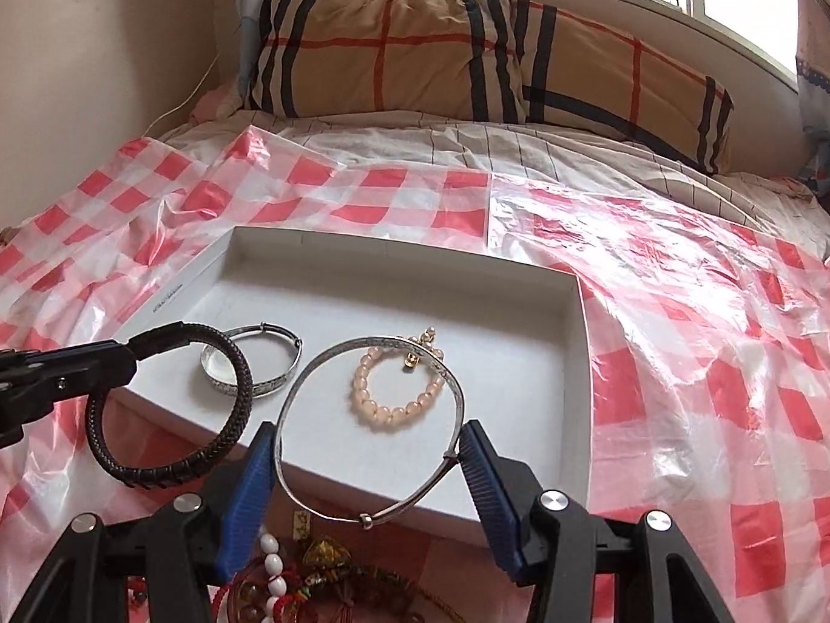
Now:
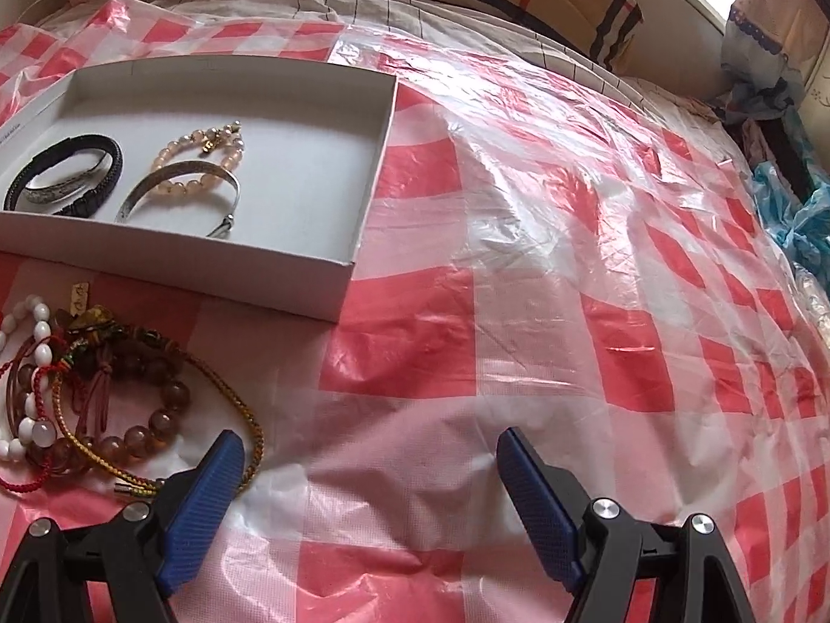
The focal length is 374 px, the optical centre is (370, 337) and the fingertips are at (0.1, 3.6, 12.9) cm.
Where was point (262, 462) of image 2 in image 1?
out of view
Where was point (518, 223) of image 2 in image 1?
[691, 453]
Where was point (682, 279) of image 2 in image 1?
[804, 440]
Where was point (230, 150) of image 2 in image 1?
[433, 371]
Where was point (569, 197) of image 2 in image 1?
[724, 395]
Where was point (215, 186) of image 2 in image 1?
[420, 415]
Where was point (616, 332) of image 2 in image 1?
[751, 530]
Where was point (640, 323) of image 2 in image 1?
[770, 513]
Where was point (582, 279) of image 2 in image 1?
[733, 489]
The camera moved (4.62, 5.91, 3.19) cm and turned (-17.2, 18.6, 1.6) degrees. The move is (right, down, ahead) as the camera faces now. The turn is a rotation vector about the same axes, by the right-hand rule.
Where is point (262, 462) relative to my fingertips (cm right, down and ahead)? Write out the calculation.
Same point in image 1: out of view, so can't triangulate
Estimated depth ≈ 11.8 cm
Right of the camera ≈ -3.7 cm
Down from the camera ≈ 4.2 cm
Offset = (right, down, depth) - fingertips = (-3.7, 4.2, 11.8) - (0.1, 3.6, 12.9) = (-3.8, 0.6, -1.1) cm
Between the fingers? maybe
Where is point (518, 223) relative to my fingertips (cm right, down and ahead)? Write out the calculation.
Same point in image 1: (691, 453)
Lens distortion: too large to triangulate
Estimated depth ≈ 16.1 cm
Right of the camera ≈ 7.0 cm
Down from the camera ≈ -5.4 cm
Offset = (right, down, depth) - fingertips = (7.0, -5.4, 16.1) - (0.1, 3.6, 12.9) = (6.9, -9.0, 3.2) cm
Between the fingers? no
